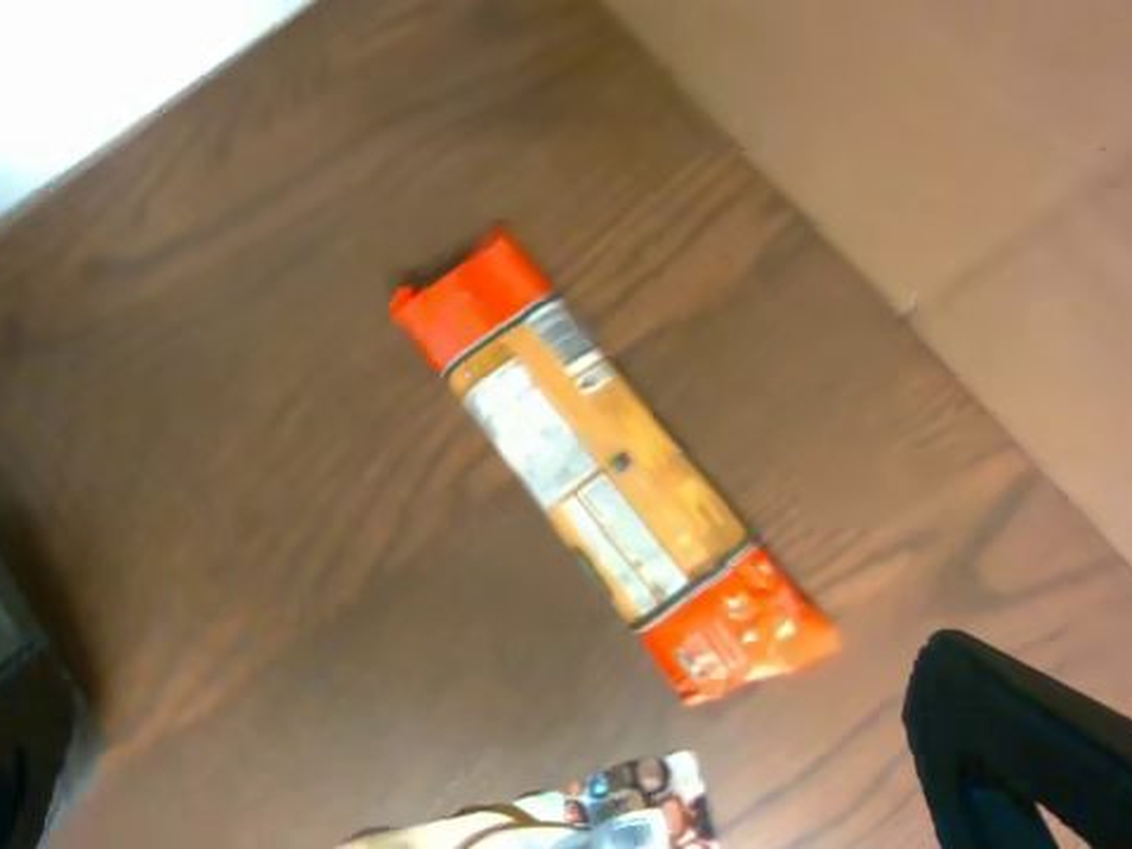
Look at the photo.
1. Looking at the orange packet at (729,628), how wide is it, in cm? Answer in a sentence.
The breadth of the orange packet at (729,628) is about 8.1 centimeters.
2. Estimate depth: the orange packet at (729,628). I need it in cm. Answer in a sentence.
The estimated depth of the orange packet at (729,628) from the camera is 40.6 centimeters.
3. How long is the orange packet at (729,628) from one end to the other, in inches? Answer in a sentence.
Based on the photo, the length of the orange packet at (729,628) is estimated at 11.4 inches.
